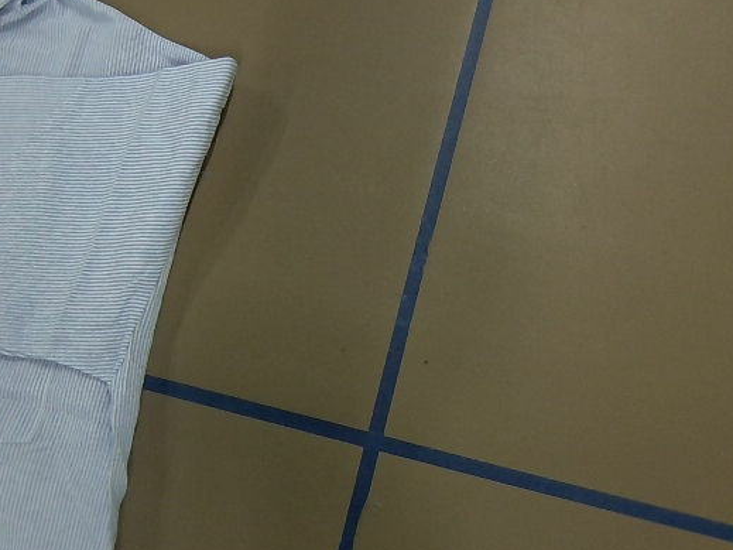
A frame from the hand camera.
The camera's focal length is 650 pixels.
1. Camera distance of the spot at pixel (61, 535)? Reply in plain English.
Somewhere near 406 millimeters.
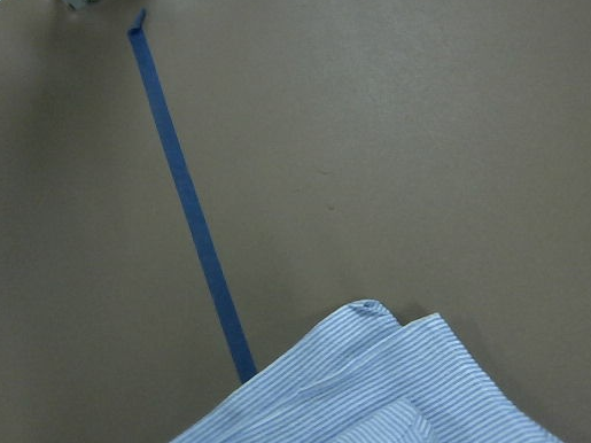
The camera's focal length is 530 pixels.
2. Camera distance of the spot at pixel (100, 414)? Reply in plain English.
Somewhere near 282 millimeters.
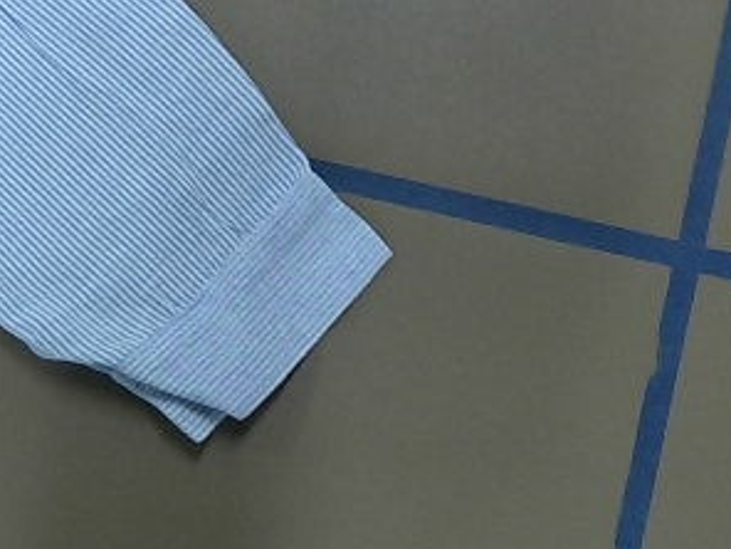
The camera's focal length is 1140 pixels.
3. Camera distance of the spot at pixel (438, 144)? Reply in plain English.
Somewhere near 414 millimeters.
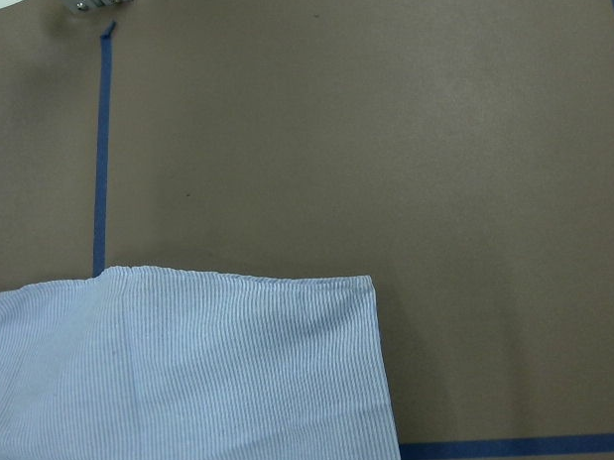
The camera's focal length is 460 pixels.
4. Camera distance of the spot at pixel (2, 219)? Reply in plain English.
Somewhere near 377 millimeters.
